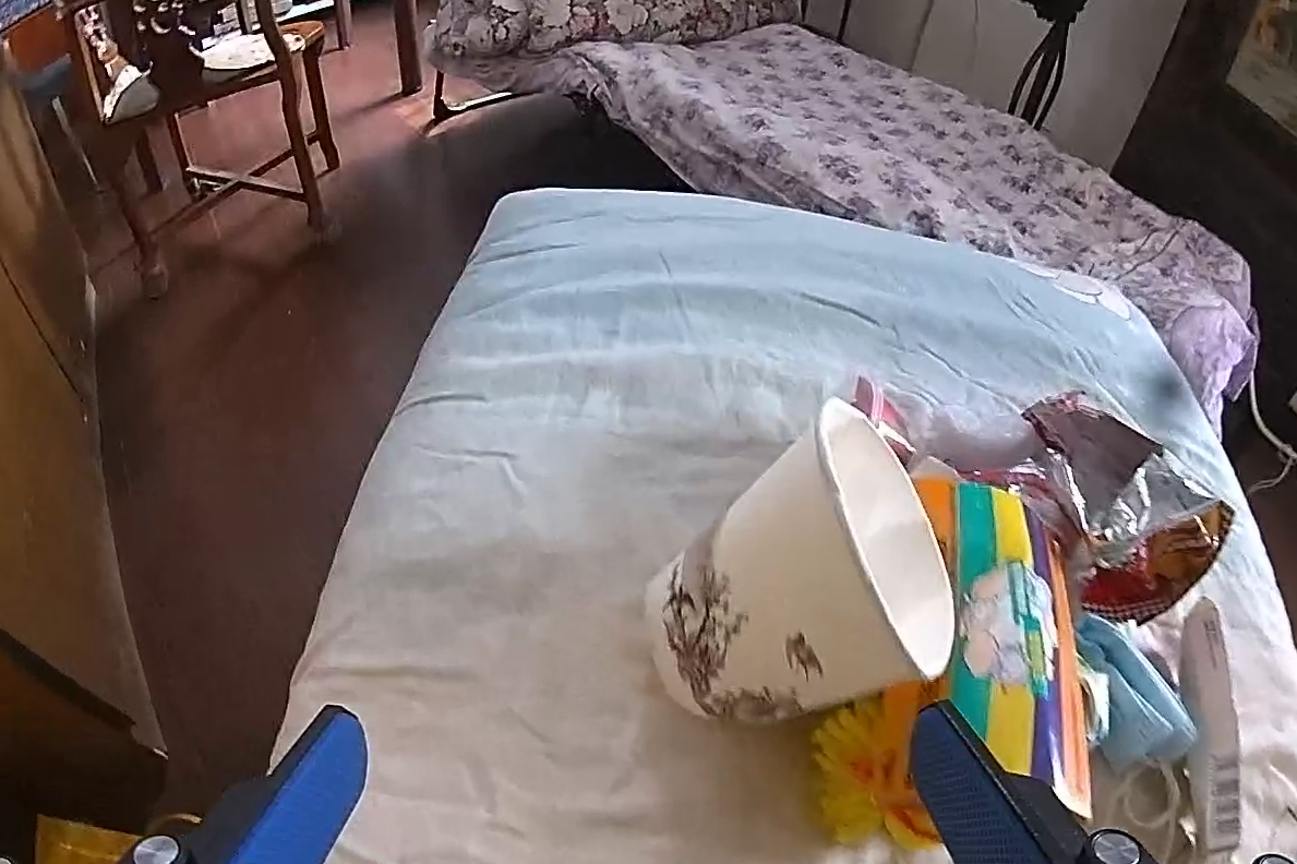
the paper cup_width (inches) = 3.5
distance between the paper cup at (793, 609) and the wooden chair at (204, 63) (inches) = 51.1
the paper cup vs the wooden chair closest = paper cup
